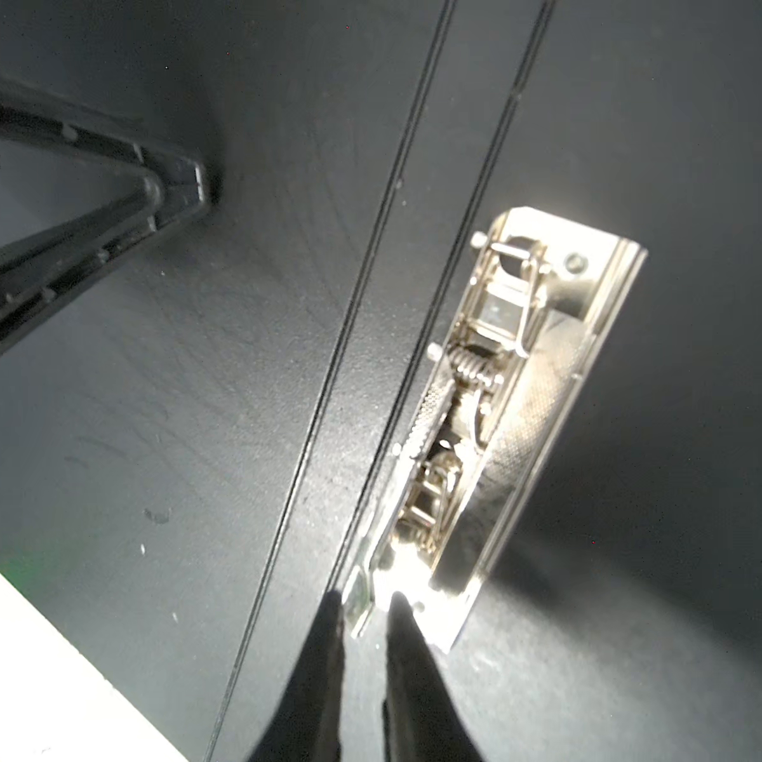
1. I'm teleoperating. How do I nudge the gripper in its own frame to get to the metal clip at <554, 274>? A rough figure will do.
Using the gripper's own axes, the move from the fingertips to the metal clip at <554, 274> is 4 cm right, 6 cm up and 3 cm forward.
